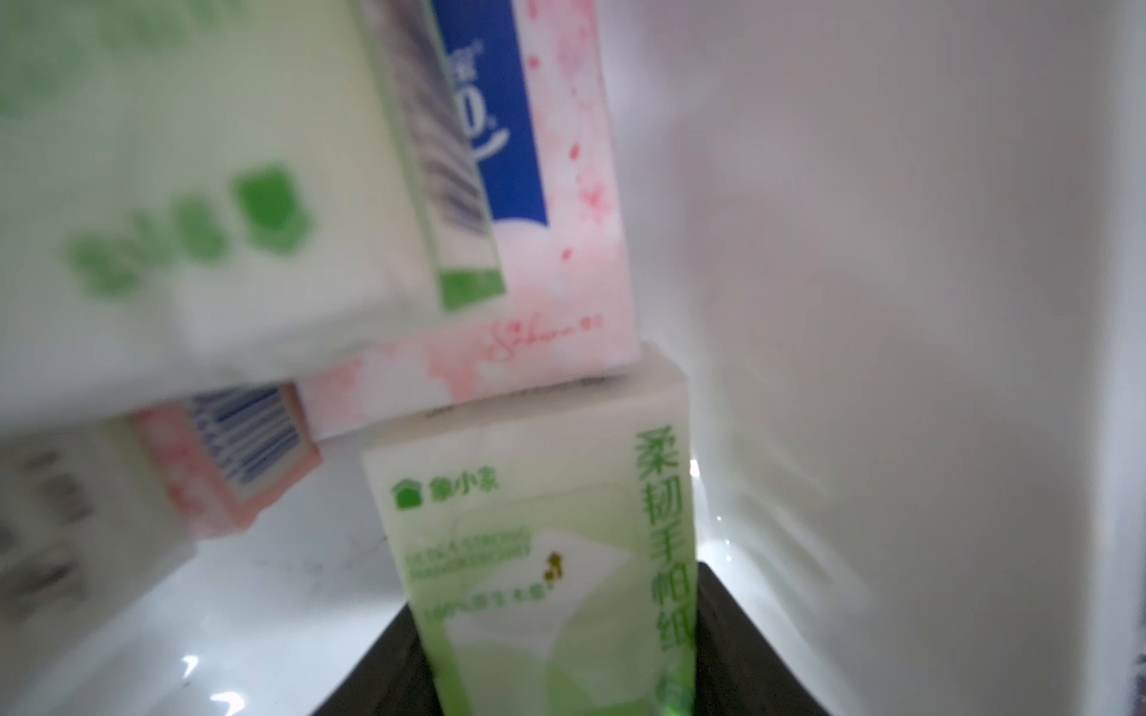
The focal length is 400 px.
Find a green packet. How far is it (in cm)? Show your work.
Position in the image: (535, 488)
Edge pixels: (390, 545), (693, 529)
Size in pixels = √((693 − 390)² + (545 − 529)²) = 303 px
Physical size ≈ 4.9 cm
Depth = focal length × physical size ÷ size in pixels = 400 × 4.9 ÷ 303 = 6.5 cm
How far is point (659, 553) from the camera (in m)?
0.067
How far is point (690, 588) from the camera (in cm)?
7.0
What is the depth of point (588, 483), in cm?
6.3
